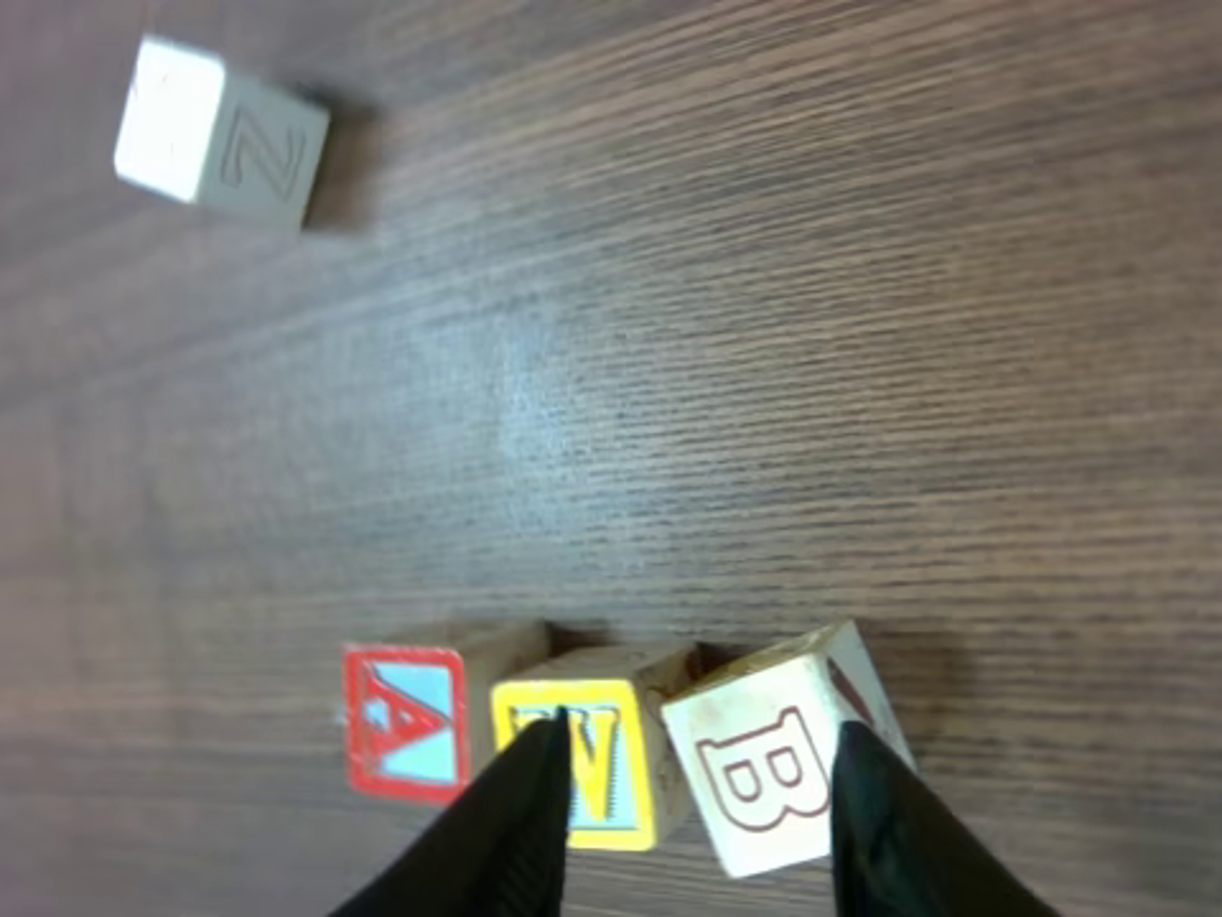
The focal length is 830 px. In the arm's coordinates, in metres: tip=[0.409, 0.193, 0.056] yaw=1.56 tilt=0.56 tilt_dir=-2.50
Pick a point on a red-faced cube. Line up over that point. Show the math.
Red-faced cube: at (421, 676)
Where the gripper would land: (784, 681)
Error right in the picture: about -0.072 m
Error up in the picture: about -0.007 m
Picture right, in the arm's axes = (cos(yaw), sin(yaw)) = (cos(1.56), sin(1.56)) = (0.011, 1.000)
Picture up, in the arm's axes = (-sin(yaw), cos(yaw)) = (-1.000, 0.011)
Move = error right * picture right + error up * picture up = -0.072 * (0.011, 1.000) + (-0.007) * (-1.000, 0.011) = (0.006, -0.072) m
Goal = tip + move = (0.409, 0.193) + (0.006, -0.072) = (0.415, 0.121) m
Distance to move = sqrt(0.006^2 + (-0.072)^2) = 0.072 m
Lined up to begin with (within 0.02 m)? 0.072 >= 0.02, so no
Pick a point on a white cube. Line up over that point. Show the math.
White cube: at (217, 149)
Where the gripper would land: (784, 681)
Error right in the picture: about -0.131 m
Error up in the picture: about 0.103 m
Picture right, in the arm's axes = (cos(yaw), sin(yaw)) = (cos(1.56), sin(1.56)) = (0.011, 1.000)
Picture up, in the arm's axes = (-sin(yaw), cos(yaw)) = (-1.000, 0.011)
Move = error right * picture right + error up * picture up = -0.131 * (0.011, 1.000) + 0.103 * (-1.000, 0.011) = (-0.104, -0.130) m
Goal = tip + move = (0.409, 0.193) + (-0.104, -0.130) = (0.305, 0.063) m
Distance to move = sqrt((-0.104)^2 + (-0.130)^2) = 0.166 m
Lined up to begin with (within 0.02 m)? 0.166 >= 0.02, so no
